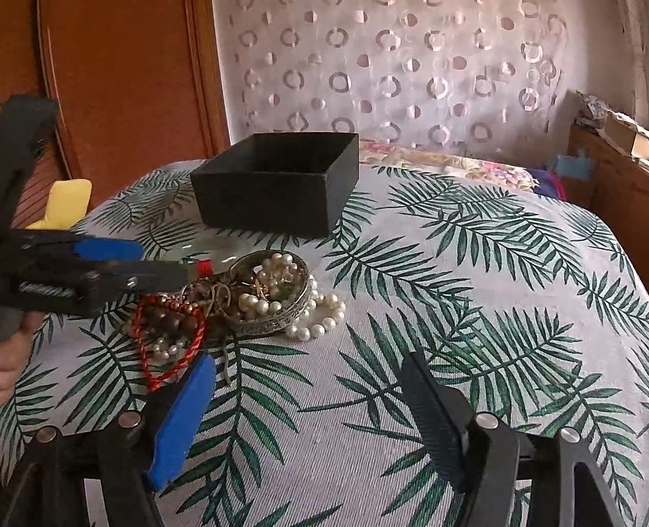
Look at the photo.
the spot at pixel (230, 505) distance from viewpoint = 10.1 centimeters
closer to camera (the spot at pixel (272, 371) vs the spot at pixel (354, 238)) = the spot at pixel (272, 371)
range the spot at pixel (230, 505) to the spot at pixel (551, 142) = 235.4 centimeters
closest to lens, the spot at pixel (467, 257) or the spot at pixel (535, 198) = the spot at pixel (467, 257)
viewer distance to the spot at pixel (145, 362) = 16.2 centimeters
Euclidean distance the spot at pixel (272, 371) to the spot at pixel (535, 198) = 35.3 centimeters
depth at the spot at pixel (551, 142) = 157.4 centimeters
